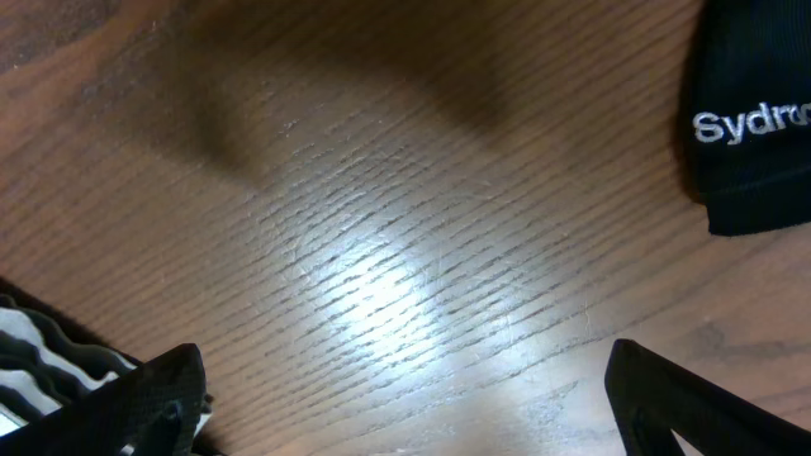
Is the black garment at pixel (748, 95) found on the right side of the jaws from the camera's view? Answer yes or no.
yes

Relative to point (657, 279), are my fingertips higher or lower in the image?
lower

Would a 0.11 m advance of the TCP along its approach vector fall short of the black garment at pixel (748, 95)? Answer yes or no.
no

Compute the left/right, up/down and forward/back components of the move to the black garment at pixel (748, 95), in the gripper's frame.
0.100 m to the right, 0.057 m up and 0.051 m forward

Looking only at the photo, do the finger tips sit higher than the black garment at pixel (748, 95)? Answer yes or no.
no

